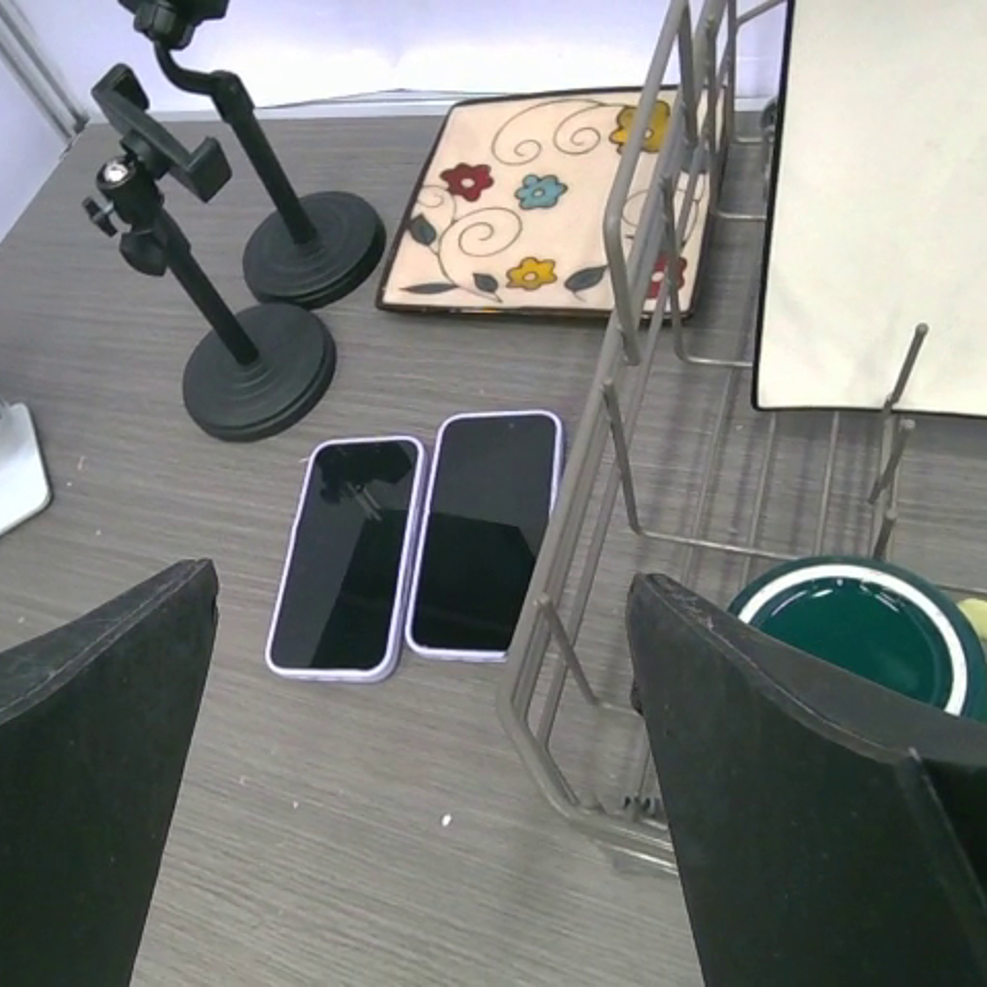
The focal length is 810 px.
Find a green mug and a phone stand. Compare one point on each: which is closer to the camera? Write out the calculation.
Green mug: pixel (862, 615), depth ≈ 25.8 cm
Phone stand: pixel (253, 379), depth ≈ 54.2 cm
Comparison: 25.8 < 54.2
Answer: green mug
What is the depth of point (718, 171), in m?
0.51
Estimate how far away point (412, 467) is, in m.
0.48
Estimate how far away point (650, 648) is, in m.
0.13
